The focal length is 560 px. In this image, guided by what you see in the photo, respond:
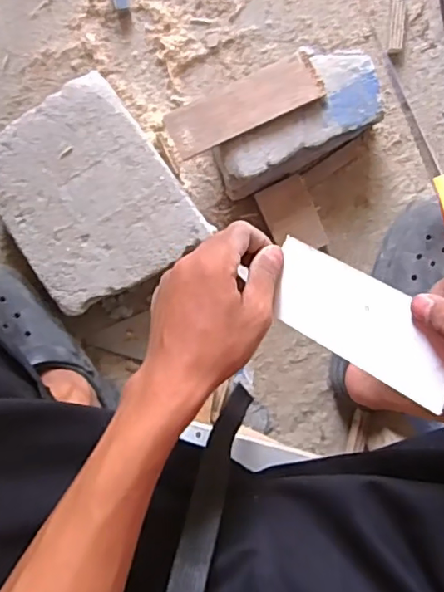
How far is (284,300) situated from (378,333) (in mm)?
72

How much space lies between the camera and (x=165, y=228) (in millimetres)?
660

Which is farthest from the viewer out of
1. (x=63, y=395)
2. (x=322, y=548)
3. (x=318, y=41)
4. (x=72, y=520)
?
(x=318, y=41)

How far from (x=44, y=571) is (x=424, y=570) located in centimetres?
24.6

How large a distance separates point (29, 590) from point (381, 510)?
0.233 meters

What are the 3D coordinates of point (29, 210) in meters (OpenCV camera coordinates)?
(-0.231, -0.104, 0.659)

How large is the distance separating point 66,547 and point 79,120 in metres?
0.473

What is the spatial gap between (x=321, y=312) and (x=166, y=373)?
0.121 meters

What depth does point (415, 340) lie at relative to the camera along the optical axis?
0.375 m

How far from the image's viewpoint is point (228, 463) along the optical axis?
0.470 meters

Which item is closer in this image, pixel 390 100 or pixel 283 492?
pixel 283 492

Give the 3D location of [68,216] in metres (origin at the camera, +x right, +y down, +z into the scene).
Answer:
(-0.184, -0.097, 0.660)

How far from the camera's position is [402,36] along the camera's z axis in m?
0.694

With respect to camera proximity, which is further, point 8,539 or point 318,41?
point 318,41

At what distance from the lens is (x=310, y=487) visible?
440 mm

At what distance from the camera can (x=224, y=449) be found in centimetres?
47.8

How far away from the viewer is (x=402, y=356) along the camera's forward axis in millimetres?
380

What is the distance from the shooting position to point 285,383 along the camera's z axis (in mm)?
749

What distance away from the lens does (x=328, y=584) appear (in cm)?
41.1

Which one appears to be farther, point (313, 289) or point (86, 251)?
point (86, 251)

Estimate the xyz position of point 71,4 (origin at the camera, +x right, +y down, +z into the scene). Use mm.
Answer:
(-199, -385, 692)

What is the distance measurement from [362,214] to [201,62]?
29.0cm

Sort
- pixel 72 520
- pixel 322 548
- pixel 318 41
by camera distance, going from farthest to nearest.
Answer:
pixel 318 41 > pixel 322 548 > pixel 72 520
